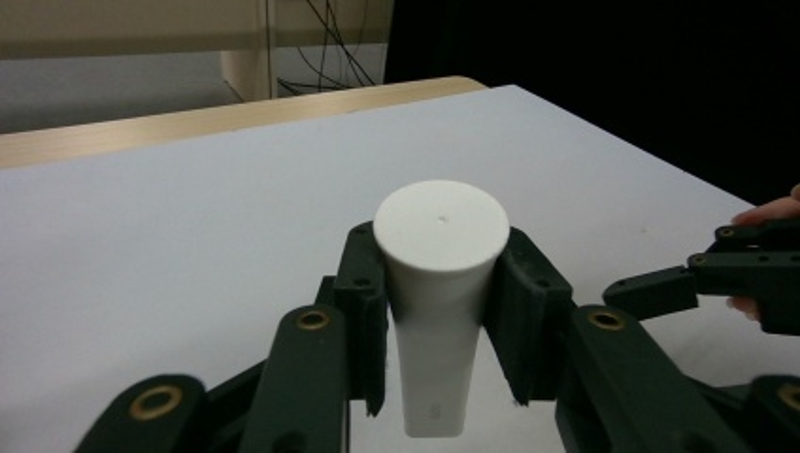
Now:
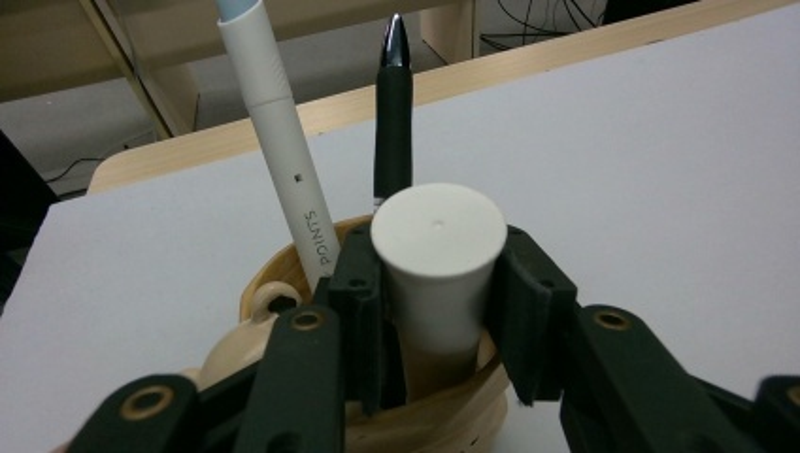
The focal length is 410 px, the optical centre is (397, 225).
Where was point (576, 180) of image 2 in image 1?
[211, 235]
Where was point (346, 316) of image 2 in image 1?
on the gripper
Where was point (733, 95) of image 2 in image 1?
[377, 161]
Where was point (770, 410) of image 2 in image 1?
on the gripper
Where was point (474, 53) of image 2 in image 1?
[272, 96]
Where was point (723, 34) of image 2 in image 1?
[392, 111]
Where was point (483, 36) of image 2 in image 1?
[282, 82]
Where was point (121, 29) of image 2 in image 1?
out of view
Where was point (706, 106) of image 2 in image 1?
[354, 169]
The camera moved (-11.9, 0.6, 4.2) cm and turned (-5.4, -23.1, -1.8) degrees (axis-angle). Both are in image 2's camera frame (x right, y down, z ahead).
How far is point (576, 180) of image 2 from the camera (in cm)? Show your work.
Match in image 1: (211, 235)
Lens distortion: small
Corrected for the turn = (211, 235) rotated by (5.4, 23.1, 1.8) degrees = (388, 194)
Disparity in x = 388 - 576 = -188 px
Pixels from centre = 388 - 397 = -9 px
Depth = (focal length × move right - pixels from centre × move ahead) / disparity = (410 × (-11.9) - (-9) × 4.2) / (-188) = (-4879 - (-37.8)) / (-188) = -4841.2 / (-188) = 25.8 cm
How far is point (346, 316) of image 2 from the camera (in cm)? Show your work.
Match in image 1: it moves with the camera, so can't triangulate
Depth ≈ 7.4 cm
